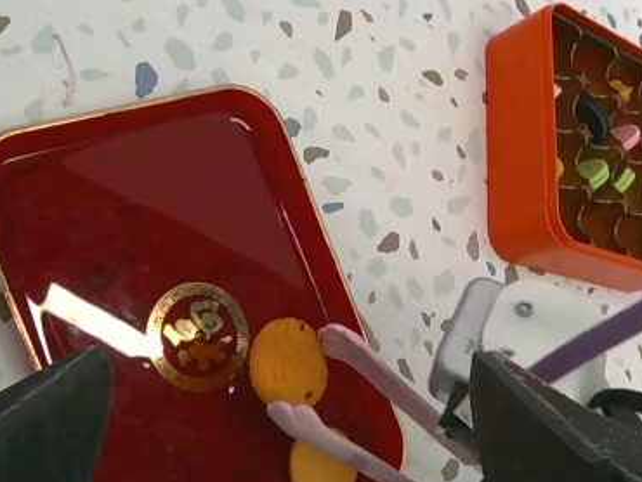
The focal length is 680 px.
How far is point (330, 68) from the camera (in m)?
0.430
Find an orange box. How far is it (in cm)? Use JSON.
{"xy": [561, 231], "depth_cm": 43.4}
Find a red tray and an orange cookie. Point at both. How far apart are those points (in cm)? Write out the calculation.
Red tray: pixel (139, 226), depth ≈ 34.1 cm
Orange cookie: pixel (287, 352), depth ≈ 30.5 cm
Difference across the image ≈ 9.6 cm
Depth difference = 34.1 - 30.5 = 3.6 cm
Straight-line distance = sqrt(difference across the image^2 + depth difference^2) = sqrt(9.6^2 + 3.6^2) = 10.3 cm
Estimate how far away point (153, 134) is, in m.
0.354
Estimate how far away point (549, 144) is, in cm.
44.8
